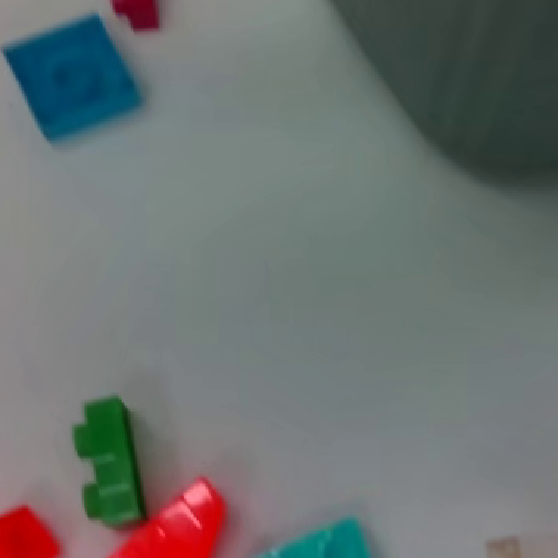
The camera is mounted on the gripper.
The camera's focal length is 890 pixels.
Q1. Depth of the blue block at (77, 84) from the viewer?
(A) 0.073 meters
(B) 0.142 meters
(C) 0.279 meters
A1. (C) 0.279 meters

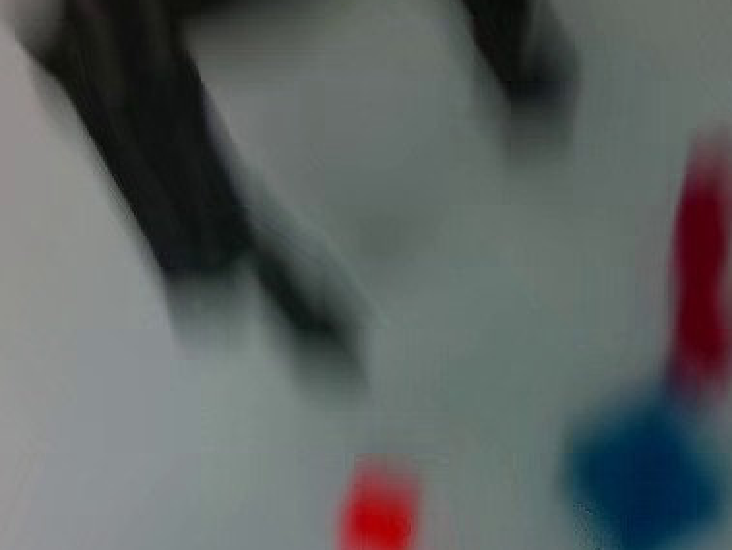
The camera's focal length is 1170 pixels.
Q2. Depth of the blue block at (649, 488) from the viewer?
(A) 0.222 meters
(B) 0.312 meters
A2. (B) 0.312 meters

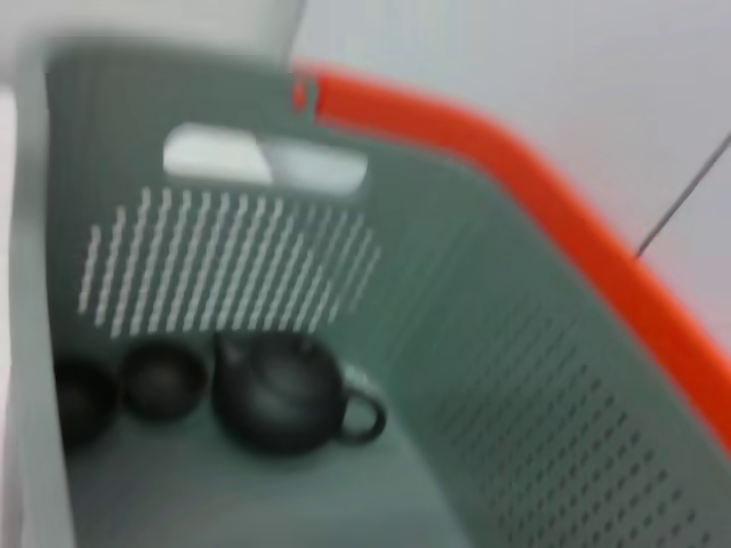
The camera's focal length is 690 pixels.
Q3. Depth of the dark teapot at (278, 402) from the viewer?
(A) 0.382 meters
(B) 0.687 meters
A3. (A) 0.382 meters

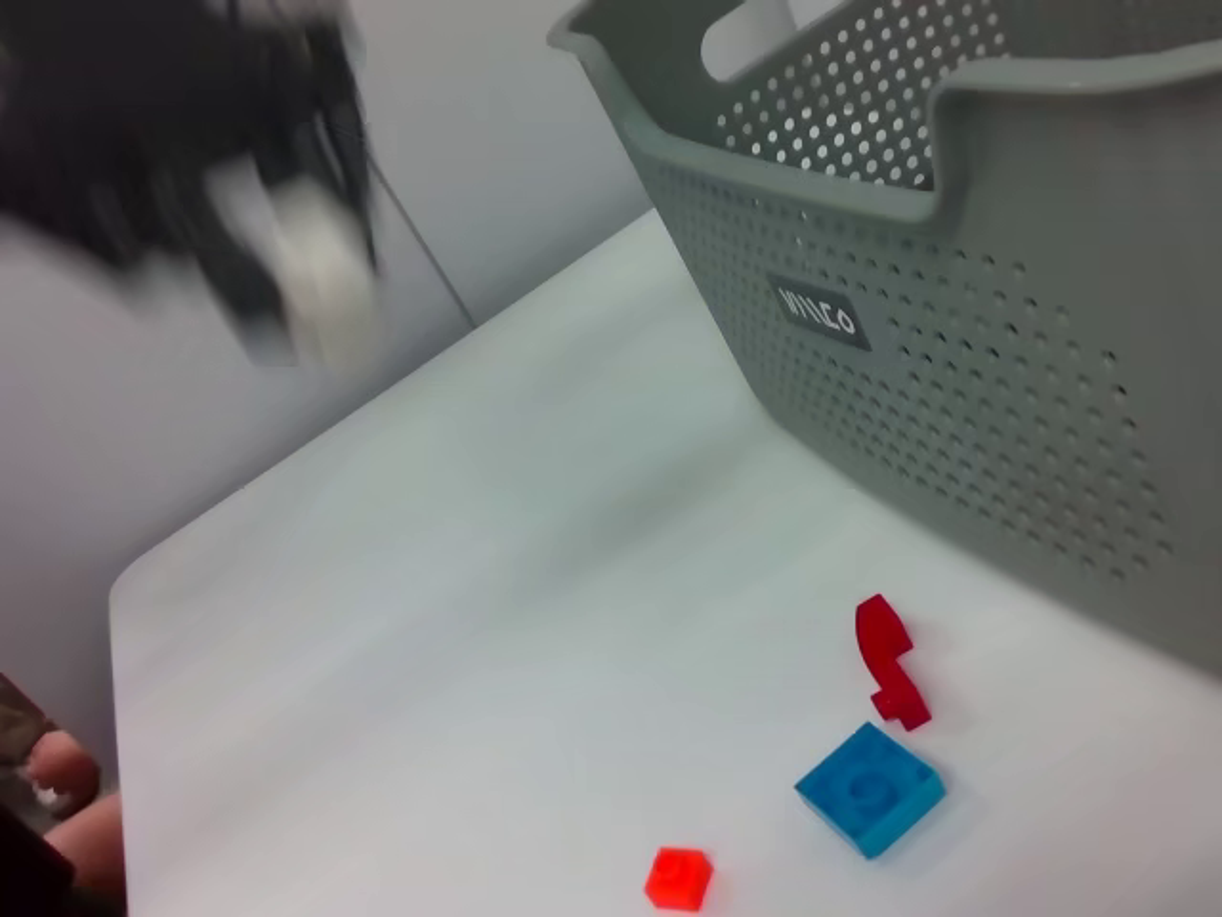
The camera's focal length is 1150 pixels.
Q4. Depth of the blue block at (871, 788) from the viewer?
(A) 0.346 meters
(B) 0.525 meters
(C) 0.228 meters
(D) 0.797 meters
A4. (A) 0.346 meters

